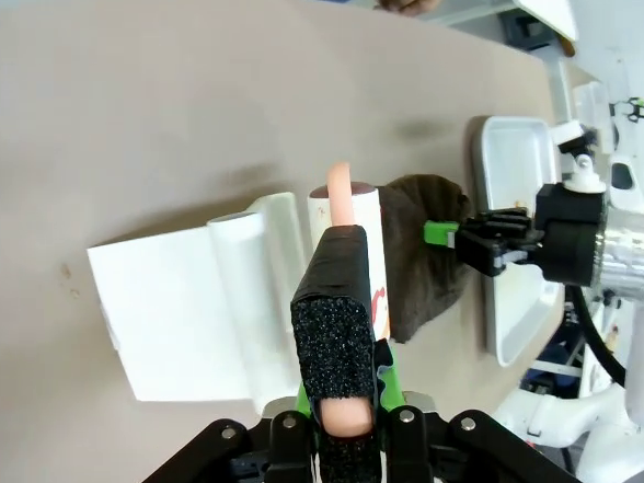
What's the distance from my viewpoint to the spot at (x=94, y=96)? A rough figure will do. Somewhere near 200 mm.
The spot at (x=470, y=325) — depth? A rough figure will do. Roughly 501 mm.
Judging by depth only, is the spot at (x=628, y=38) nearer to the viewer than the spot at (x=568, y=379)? no
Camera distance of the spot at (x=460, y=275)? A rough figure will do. Depth: 434 mm.
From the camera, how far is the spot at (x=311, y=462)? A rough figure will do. Its depth is about 84 mm.
